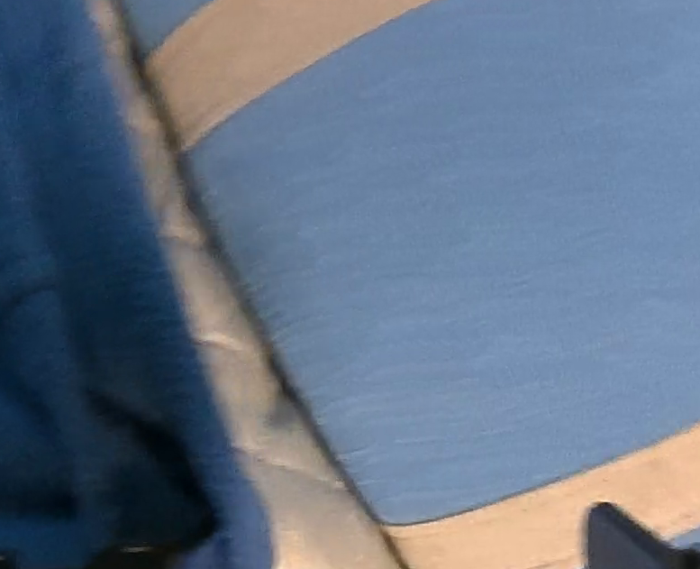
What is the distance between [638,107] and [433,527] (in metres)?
0.18

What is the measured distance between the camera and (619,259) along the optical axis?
0.712 ft

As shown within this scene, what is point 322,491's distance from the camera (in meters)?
0.26

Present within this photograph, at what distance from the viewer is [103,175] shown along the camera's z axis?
0.416 feet

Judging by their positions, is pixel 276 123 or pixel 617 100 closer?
pixel 617 100

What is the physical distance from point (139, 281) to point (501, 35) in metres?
0.15

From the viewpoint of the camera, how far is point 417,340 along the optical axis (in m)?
0.24

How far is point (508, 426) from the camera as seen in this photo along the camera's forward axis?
239 millimetres

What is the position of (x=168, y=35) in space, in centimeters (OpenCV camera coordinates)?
(-7.4, -10.0, 25.1)

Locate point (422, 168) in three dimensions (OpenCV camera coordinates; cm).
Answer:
(2.4, -4.0, 22.8)

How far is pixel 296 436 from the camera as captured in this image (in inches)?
10.38

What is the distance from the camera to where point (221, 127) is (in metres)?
0.25

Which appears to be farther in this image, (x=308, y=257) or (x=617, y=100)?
(x=308, y=257)

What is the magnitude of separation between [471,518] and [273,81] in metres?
0.18

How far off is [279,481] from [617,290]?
0.14 meters

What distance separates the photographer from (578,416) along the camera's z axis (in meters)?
0.23

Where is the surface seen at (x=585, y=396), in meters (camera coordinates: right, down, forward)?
(0.084, 0.039, 0.229)

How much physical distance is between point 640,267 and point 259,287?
0.14 meters

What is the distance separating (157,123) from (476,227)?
0.459 feet

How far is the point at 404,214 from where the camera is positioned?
0.766ft
